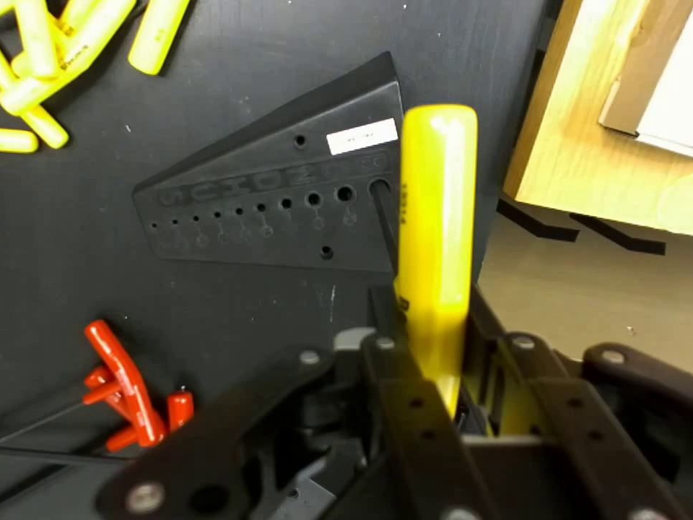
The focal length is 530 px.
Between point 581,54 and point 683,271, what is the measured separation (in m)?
0.601

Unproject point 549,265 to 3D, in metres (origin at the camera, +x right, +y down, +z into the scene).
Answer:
(0.283, 0.008, 0.752)

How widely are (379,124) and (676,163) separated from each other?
8.17 inches

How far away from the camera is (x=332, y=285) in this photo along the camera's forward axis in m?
0.415

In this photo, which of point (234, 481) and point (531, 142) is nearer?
point (234, 481)

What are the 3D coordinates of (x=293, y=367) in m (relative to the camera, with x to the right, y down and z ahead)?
(-0.012, 0.024, 0.115)

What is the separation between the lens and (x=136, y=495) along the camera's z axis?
0.080 metres

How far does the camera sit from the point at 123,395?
1.323 ft

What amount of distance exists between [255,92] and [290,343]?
0.198 meters

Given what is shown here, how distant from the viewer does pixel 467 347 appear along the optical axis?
15.2 cm

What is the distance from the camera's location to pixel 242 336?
428 mm

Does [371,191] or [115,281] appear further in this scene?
[115,281]

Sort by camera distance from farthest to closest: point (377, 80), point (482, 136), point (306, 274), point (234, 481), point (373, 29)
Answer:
point (306, 274) > point (482, 136) > point (373, 29) > point (377, 80) > point (234, 481)

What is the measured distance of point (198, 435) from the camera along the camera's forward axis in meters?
0.093

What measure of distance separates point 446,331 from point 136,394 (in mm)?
327

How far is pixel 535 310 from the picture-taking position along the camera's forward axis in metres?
0.645

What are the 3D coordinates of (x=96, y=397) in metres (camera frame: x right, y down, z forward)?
(-0.196, 0.108, 0.407)

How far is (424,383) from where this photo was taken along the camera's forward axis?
0.344ft

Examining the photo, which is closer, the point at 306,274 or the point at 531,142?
the point at 531,142

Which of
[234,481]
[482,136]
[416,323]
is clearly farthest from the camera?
[482,136]

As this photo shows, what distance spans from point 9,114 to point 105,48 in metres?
0.082

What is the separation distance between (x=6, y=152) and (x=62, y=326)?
140mm

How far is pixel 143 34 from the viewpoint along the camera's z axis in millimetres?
323
